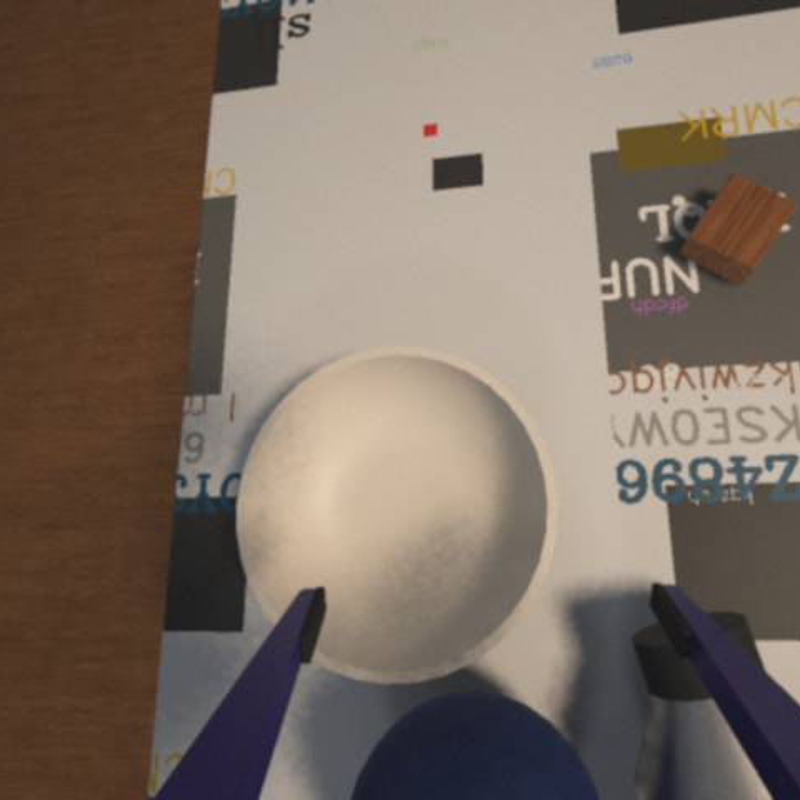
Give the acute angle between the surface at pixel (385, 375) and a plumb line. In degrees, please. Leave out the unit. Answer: 29
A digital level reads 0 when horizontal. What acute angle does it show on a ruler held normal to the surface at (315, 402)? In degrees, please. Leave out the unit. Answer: 24
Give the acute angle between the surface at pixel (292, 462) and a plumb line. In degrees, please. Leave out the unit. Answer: 36
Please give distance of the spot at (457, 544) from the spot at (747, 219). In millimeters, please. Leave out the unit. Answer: 146
